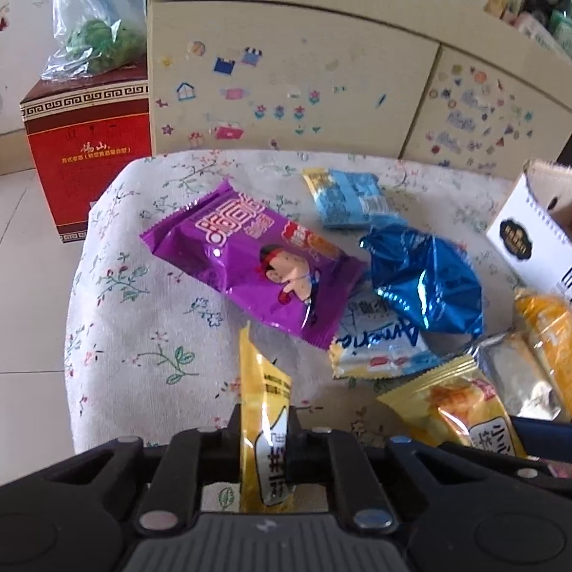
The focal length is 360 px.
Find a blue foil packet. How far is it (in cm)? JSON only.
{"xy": [420, 271], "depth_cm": 17.8}
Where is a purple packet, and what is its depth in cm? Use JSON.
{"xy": [290, 278], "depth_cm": 18.0}
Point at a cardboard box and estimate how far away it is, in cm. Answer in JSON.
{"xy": [87, 128], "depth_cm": 43.1}
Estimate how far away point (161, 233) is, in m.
0.18
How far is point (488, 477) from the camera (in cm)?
6.6
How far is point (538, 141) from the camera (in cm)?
33.6
